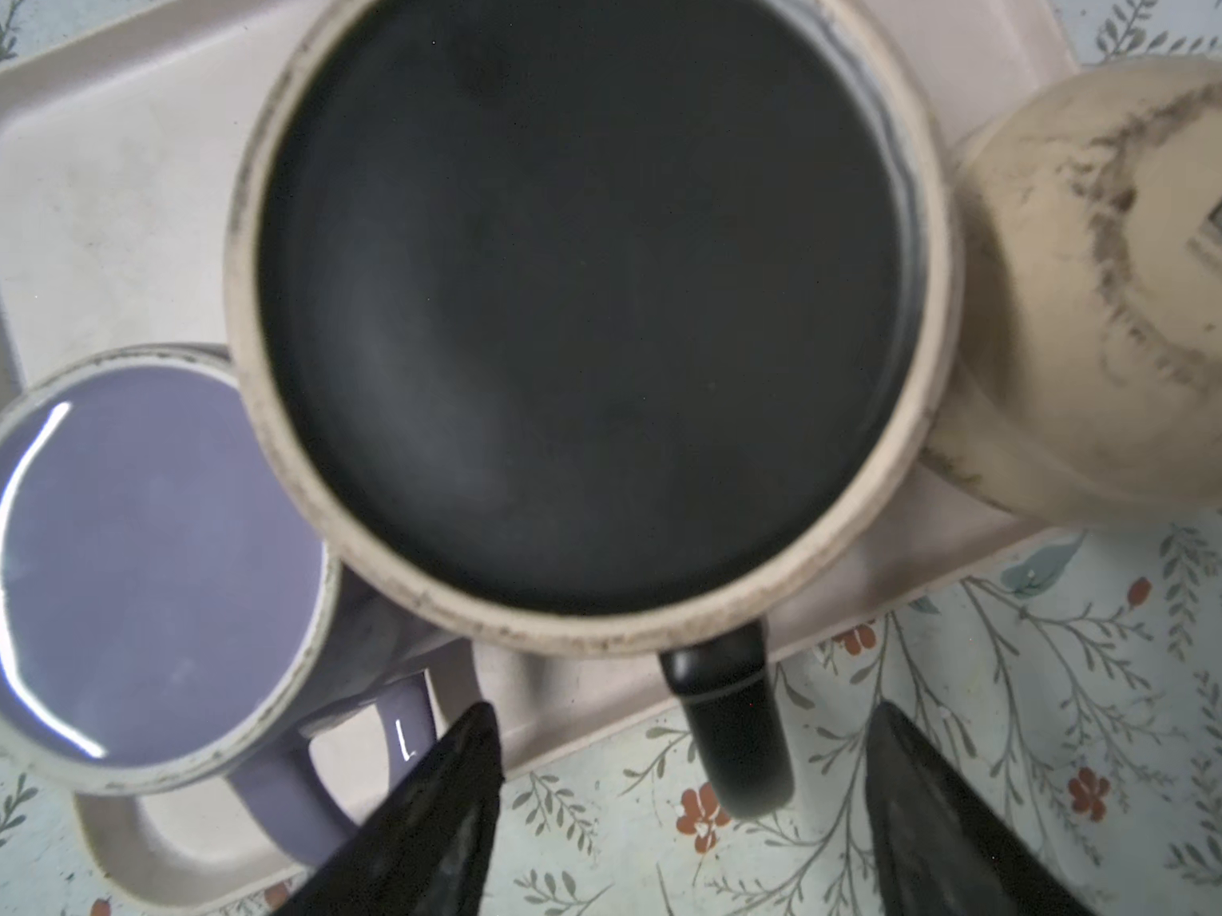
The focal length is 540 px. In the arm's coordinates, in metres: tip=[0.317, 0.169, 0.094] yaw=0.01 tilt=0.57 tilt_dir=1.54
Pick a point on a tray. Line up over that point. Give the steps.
Tray: pixel (97, 139)
Going straight down, the gripper lands at: (691, 734)
Gap right in the image ≈ -0.210 m
Gap up in the image ≈ 0.152 m
Image right, in the arm's axes = (cos(yaw), sin(yaw)) = (cos(0.01), sin(0.01)) = (1.000, 0.010)
Image up, in the arm's axes = (-sin(yaw), cos(yaw)) = (-0.010, 1.000)
Move = gap right * image right + gap up * image up = -0.210 * (1.000, 0.010) + 0.152 * (-0.010, 1.000) = (-0.212, 0.150) m
Goal = tip + move = (0.317, 0.169) + (-0.212, 0.150) = (0.105, 0.319) m
Distance to move = sqrt((-0.212)^2 + 0.150^2) = 0.260 m
Lined up already (within 0.02 m)? 0.260 >= 0.02, so no
